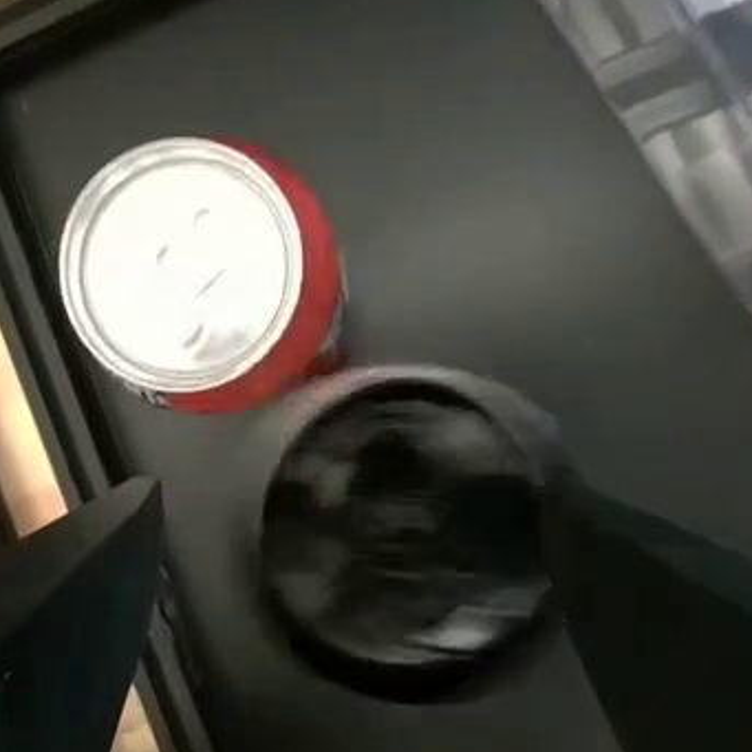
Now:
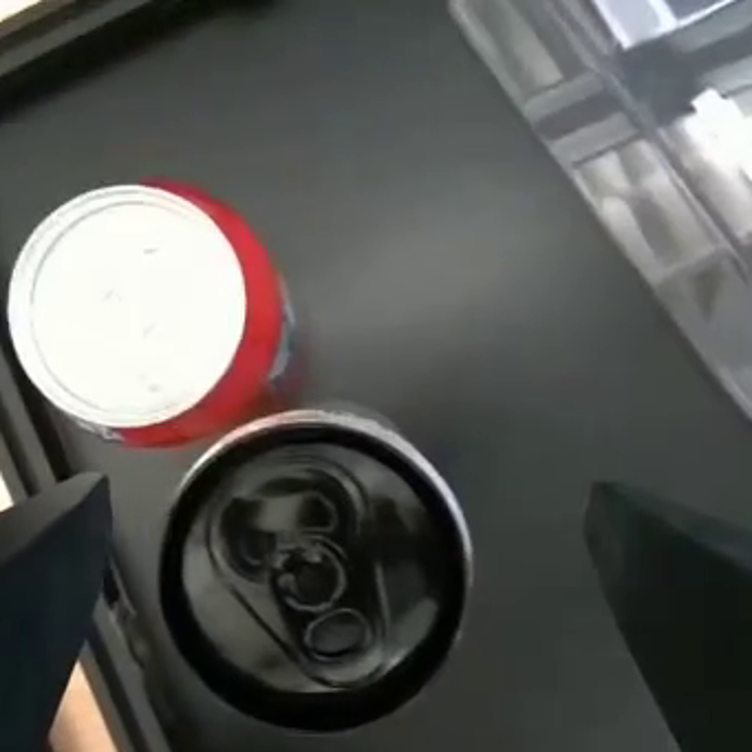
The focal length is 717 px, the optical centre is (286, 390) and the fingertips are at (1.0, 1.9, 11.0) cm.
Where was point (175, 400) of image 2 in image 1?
[226, 366]
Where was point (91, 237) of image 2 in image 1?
[144, 194]
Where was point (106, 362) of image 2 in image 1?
[157, 324]
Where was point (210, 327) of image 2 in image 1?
[264, 292]
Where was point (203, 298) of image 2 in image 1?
[257, 262]
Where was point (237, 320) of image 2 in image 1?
[292, 286]
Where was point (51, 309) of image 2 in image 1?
[103, 268]
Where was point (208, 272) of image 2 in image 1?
[264, 233]
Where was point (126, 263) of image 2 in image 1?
[179, 223]
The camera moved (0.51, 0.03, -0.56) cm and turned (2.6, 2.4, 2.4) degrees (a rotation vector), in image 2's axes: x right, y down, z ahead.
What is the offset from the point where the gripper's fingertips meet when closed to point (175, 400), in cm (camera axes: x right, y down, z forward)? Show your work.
Same point in image 1: (226, 366)
Lens distortion: small
With the camera's turn undone = (226, 366) rotated by (-2.6, -2.4, -2.4) degrees = (195, 402)
Disparity in x = 195 - 175 = 20 px
Pixels from centre = 195 - 286 = -91 px
Depth = (focal length · move right - pixels from centre · move ahead) / disparity = (717 · 0.51 - (-91) · (-0.56)) / 20 = (365.67 - 50.96) / 20 = 314.71 / 20 = 15.7 cm
Right of the camera = (x - centre x) · depth / focal length = (175 - 286) · 15.7 / 717 = -2.4 cm
Down from the camera = (y - centre y) · depth / focal length = (400 - 390) · 15.7 / 717 = 0.2 cm
From the fingertips = (right, down, depth) - fingertips = (-2.4, 0.2, 15.7) - (1.0, 1.9, 11.0) = (-3.4, -1.7, 4.7) cm
Between the fingers? no
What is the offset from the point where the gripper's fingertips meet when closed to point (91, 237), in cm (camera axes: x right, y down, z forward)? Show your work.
Same point in image 1: (144, 194)
Lens distortion: small
With the camera's turn undone = (144, 194) rotated by (-2.6, -2.4, -2.4) degrees = (107, 234)
Disparity in x = 107 - 91 = 16 px
Pixels from centre = 107 - 286 = -179 px
Depth = (focal length · move right - pixels from centre · move ahead) / disparity = (717 · 0.51 - (-179) · (-0.56)) / 16 = (365.67 - 100.24) / 16 = 265.43 / 16 = 16.6 cm
Right of the camera = (x - centre x) · depth / focal length = (91 - 286) · 16.6 / 717 = -4.5 cm
Down from the camera = (y - centre y) · depth / focal length = (237 - 390) · 16.6 / 717 = -3.5 cm
From the fingertips = (right, down, depth) - fingertips = (-4.5, -3.5, 16.6) - (1.0, 1.9, 11.0) = (-5.5, -5.4, 5.6) cm
Between the fingers? no
